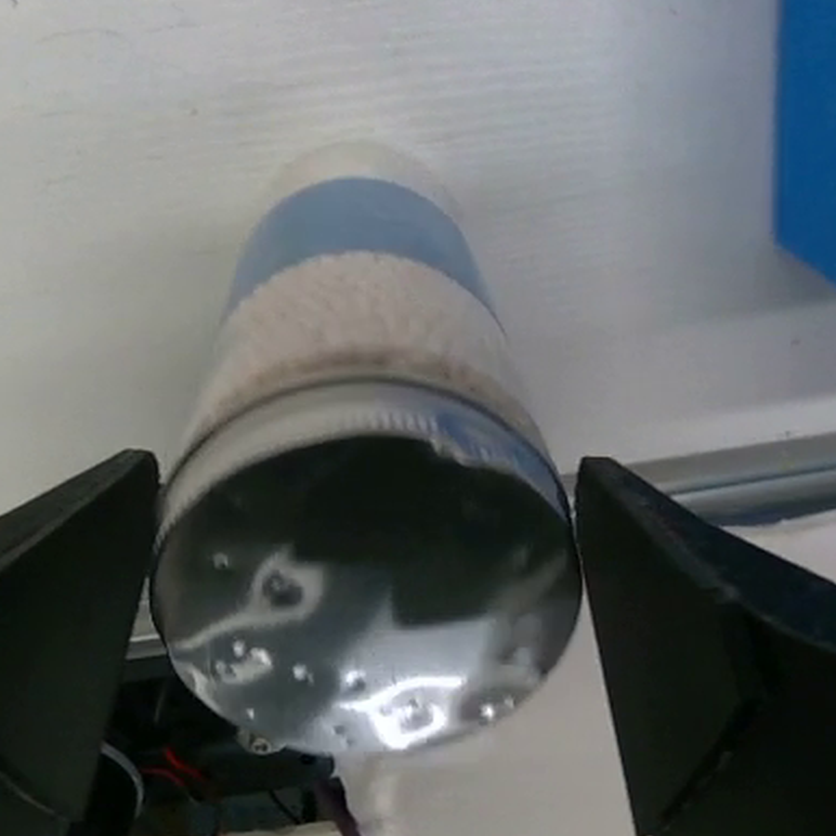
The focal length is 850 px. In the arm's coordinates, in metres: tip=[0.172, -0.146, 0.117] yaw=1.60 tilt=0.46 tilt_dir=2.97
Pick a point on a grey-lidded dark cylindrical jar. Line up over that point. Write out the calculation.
Grey-lidded dark cylindrical jar: pixel (369, 585)
Going straight down, the gripper lands at: (362, 474)
Gap right in the image ≈ -0.002 m
Gap up in the image ≈ 0.012 m, after correcting for the viewing angle (in raw pixels, the point is below the landing spot)
Image right, in the arm's axes = (cos(yaw), sin(yaw)) = (cos(1.60), sin(1.60)) = (-0.029, 1.000)
Image up, in the arm's axes = (-sin(yaw), cos(yaw)) = (-1.000, -0.029)
Move = gap right × image right + gap up × image up = -0.002 × (-0.029, 1.000) + 0.012 × (-1.000, -0.029) = (-0.012, -0.002) m
Goal = tip + move = (0.172, -0.146) + (-0.012, -0.002) = (0.160, -0.148) m
Distance to move = √((-0.012)² + (-0.002)²) = 0.012 m
Lined up before the move (within 0.02 m)? 0.012 < 0.02, so yes
